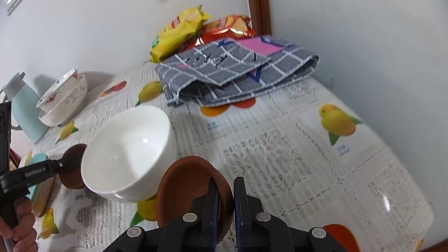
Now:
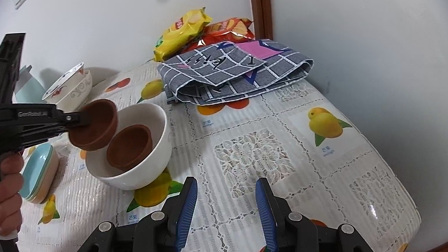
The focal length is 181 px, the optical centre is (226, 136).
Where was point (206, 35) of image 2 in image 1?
[204, 34]
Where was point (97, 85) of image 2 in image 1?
[93, 90]
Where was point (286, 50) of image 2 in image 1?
[289, 45]
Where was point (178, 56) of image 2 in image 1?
[176, 56]
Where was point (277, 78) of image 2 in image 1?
[283, 75]
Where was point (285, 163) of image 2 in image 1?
[301, 165]
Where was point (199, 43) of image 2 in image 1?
[197, 42]
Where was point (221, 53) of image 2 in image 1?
[222, 51]
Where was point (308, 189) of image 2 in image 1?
[327, 192]
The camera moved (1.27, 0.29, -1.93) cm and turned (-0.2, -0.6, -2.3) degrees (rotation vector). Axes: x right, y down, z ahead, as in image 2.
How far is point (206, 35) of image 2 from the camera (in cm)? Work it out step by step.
Match in image 1: (204, 34)
Lens distortion: too large to triangulate
Depth by eye ~ 41.3 cm
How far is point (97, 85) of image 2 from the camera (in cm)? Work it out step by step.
Match in image 1: (93, 90)
Lens distortion: too large to triangulate
Depth by eye ~ 46.8 cm
